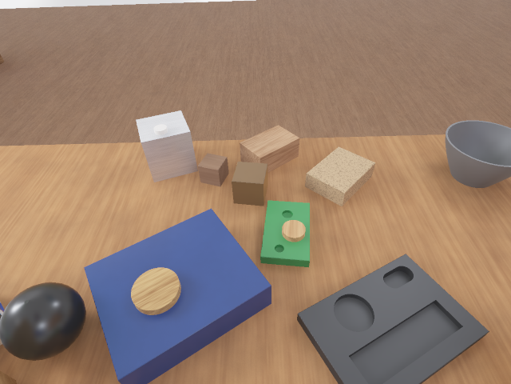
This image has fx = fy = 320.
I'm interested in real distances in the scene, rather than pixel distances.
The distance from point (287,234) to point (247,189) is 3.4 inches.
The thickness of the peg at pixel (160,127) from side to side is 0.7 inches.
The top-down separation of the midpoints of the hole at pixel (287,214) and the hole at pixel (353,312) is 5.6 inches.
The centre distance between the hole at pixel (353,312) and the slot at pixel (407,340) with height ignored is 2.0 inches.
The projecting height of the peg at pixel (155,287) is 0.3 inches.
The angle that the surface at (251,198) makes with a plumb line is 0°.
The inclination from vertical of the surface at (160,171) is 0°.
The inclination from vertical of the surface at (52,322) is 39°.
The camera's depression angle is 43°.
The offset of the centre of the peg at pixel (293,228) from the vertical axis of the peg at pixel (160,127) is 8.9 inches.
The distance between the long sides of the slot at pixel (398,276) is 0.8 inches.
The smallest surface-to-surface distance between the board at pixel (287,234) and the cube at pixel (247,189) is 0.2 inches.
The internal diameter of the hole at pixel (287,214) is 0.5 inches.
